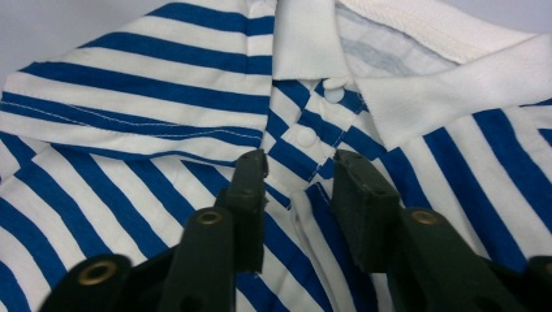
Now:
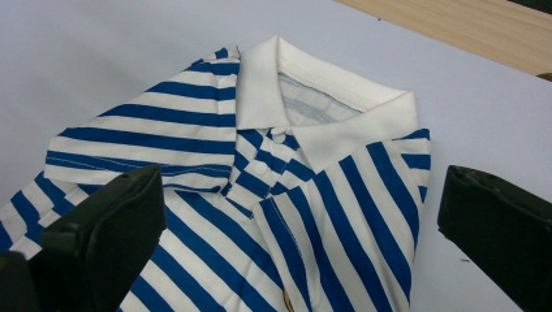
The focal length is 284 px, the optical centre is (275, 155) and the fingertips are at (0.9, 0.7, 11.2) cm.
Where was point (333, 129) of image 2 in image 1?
[419, 86]
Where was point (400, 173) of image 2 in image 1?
[536, 159]
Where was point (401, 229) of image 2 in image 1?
[545, 253]
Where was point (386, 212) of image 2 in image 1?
[514, 221]
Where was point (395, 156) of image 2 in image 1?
[526, 132]
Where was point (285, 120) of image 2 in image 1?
[345, 69]
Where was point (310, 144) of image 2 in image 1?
[383, 107]
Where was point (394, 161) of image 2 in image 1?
[526, 140]
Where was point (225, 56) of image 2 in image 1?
out of view
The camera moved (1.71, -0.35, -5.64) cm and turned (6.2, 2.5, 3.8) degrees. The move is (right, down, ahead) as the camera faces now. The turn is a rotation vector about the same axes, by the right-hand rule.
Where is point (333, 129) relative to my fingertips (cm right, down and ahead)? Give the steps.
In image 1: (419, 86)
Lens distortion: small
Corrected for the turn = (419, 86) rotated by (-6.2, -2.5, -3.8) degrees = (397, 110)
Disparity in x = 397 − 333 = 64 px
Pixels from centre = 397 − 275 = 122 px
Depth = (focal length × move right − pixels from centre × move ahead) ÷ disparity = (284 × 1.71 − 122 × (-5.64)) ÷ 64 = (485.64 − (-688.08)) ÷ 64 = 1173.72 ÷ 64 = 18.3 cm
Right of the camera = (x − centre x) × depth ÷ focal length = (333 − 275) × 18.3 ÷ 284 = 3.7 cm
Down from the camera = (y − centre y) × depth ÷ focal length = (129 − 155) × 18.3 ÷ 284 = -1.7 cm
Offset = (right, down, depth) − fingertips = (3.7, -1.7, 18.3) − (0.9, 0.7, 11.2) = (2.8, -2.4, 7.1) cm
Would closing now pinch that exact spot? no
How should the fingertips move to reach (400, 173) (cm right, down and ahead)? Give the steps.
In image 1: (536, 159)
Lens distortion: small
Corrected for the turn = (536, 159) rotated by (-6.2, -2.5, -3.8) degrees = (516, 173)
Disparity in x = 516 − 400 = 116 px
Pixels from centre = 516 − 275 = 241 px
Depth = (focal length × move right − pixels from centre × move ahead) ÷ disparity = (284 × 1.71 − 241 × (-5.64)) ÷ 116 = (485.64 − (-1359.24)) ÷ 116 = 1844.88 ÷ 116 = 15.9 cm
Right of the camera = (x − centre x) × depth ÷ focal length = (400 − 275) × 15.9 ÷ 284 = 7.0 cm
Down from the camera = (y − centre y) × depth ÷ focal length = (173 − 155) × 15.9 ÷ 284 = 1.0 cm
Offset = (right, down, depth) − fingertips = (7.0, 1.0, 15.9) − (0.9, 0.7, 11.2) = (6.1, 0.3, 4.7) cm
Would closing now pinch that exact spot? no
